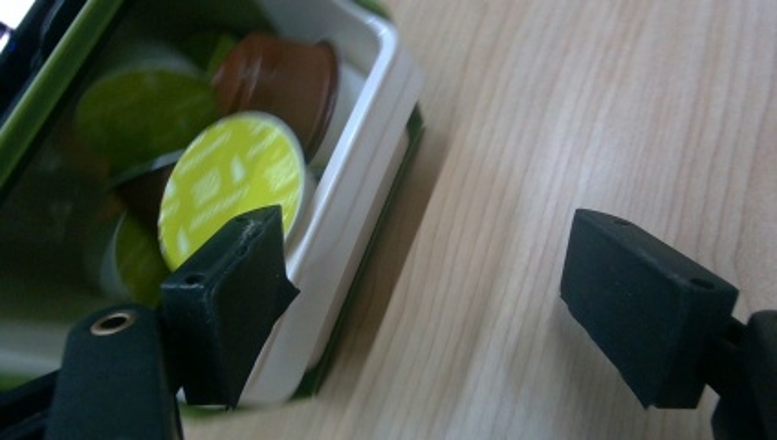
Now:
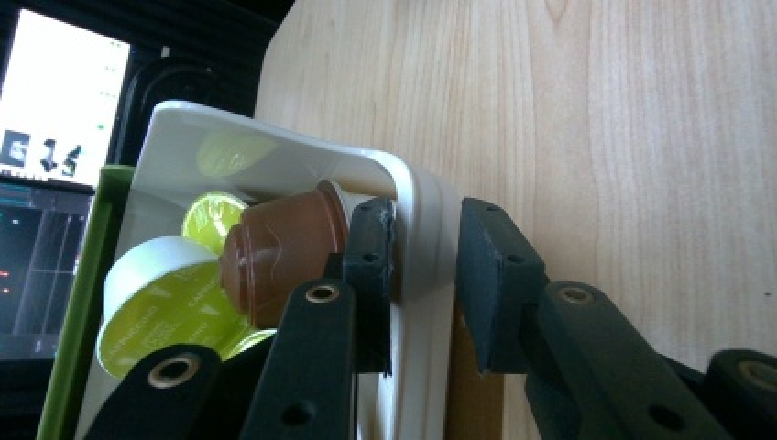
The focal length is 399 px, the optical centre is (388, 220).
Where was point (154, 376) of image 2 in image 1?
on the gripper
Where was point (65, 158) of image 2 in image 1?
out of view
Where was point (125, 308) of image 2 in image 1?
moved
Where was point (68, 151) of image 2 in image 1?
out of view
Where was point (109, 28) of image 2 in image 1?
out of view
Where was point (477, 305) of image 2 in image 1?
on the gripper
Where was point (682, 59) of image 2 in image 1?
out of view
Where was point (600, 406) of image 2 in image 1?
on the gripper
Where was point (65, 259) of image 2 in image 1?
out of view
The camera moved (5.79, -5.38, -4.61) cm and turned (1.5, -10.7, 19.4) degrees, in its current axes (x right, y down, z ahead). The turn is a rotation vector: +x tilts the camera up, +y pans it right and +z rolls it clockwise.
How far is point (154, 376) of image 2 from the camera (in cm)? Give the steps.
In image 1: it moves with the camera, so can't triangulate
Depth ~ 5.6 cm
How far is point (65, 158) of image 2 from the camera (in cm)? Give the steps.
In image 1: out of view, so can't triangulate
Depth ~ 130.1 cm
